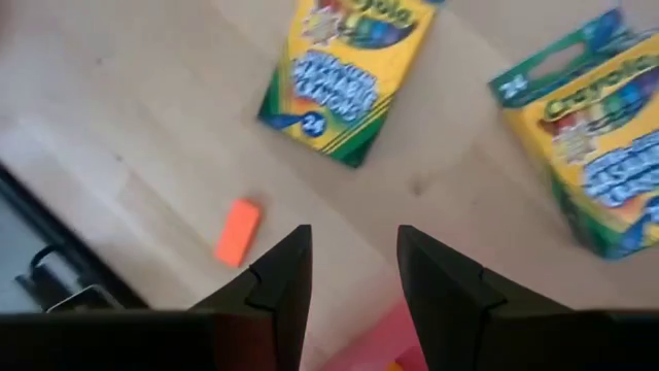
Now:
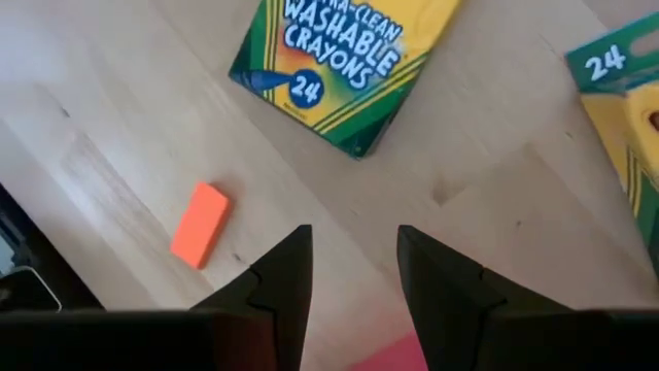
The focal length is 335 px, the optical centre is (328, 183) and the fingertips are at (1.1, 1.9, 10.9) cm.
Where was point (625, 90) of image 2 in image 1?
[523, 105]
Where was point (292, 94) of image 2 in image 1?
[304, 128]
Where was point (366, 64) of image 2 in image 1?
[354, 103]
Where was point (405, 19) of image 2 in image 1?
[378, 71]
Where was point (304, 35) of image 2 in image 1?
[309, 87]
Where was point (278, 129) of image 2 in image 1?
[294, 154]
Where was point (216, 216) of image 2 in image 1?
[251, 224]
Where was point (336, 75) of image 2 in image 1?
[334, 113]
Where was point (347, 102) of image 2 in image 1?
[343, 130]
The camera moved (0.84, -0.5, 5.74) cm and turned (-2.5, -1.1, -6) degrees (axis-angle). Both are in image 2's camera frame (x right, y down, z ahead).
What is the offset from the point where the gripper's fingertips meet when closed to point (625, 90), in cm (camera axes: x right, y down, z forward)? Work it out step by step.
Same point in image 1: (523, 105)
Lens distortion: small
Without the rotation = (523, 105) rotated by (2.5, 1.1, 6) degrees = (542, 110)
Parallax in x = 542 - 625 = -83 px
Pixels from centre = 542 - 328 = 214 px
Depth = (focal length * move right - pixels from centre * move ahead) / parallax = (335 * 0.84 - 214 * 5.74) / (-83) = (281.4 - 1228.36) / (-83) = -946.96 / (-83) = 11.4 cm
Right of the camera = (x - centre x) * depth / focal length = (625 - 328) * 11.4 / 335 = 10.1 cm
Down from the camera = (y - centre y) * depth / focal length = (90 - 183) * 11.4 / 335 = -3.2 cm
Offset = (right, down, depth) - fingertips = (10.1, -3.2, 11.4) - (1.1, 1.9, 10.9) = (9.0, -5.1, 0.5) cm
If I closed now, would that point be between the fingertips? no
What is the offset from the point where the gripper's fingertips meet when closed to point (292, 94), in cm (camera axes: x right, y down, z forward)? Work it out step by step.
Same point in image 1: (304, 128)
Lens distortion: small
Without the rotation = (304, 128) rotated by (2.5, 1.1, 6) degrees = (317, 111)
Parallax in x = 317 - 292 = 25 px
Pixels from centre = 317 - 328 = -11 px
Depth = (focal length * move right - pixels from centre * move ahead) / parallax = (335 * 0.84 - (-11) * 5.74) / 25 = (281.4 - (-63.14)) / 25 = 344.54 / 25 = 13.8 cm
Right of the camera = (x - centre x) * depth / focal length = (292 - 328) * 13.8 / 335 = -1.5 cm
Down from the camera = (y - centre y) * depth / focal length = (94 - 183) * 13.8 / 335 = -3.7 cm
Offset = (right, down, depth) - fingertips = (-1.5, -3.7, 13.8) - (1.1, 1.9, 10.9) = (-2.6, -5.6, 2.9) cm
If I closed now, would that point be between the fingertips? no
